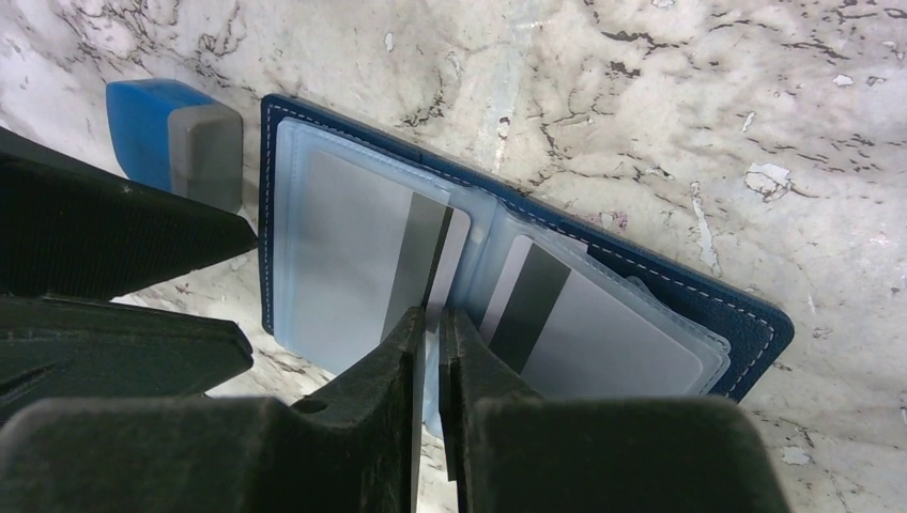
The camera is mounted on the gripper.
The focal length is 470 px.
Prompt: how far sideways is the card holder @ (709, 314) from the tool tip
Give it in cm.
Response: 6.7 right

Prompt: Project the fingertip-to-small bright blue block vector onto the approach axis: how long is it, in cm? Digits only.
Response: 6.2

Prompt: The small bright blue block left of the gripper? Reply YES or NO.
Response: YES

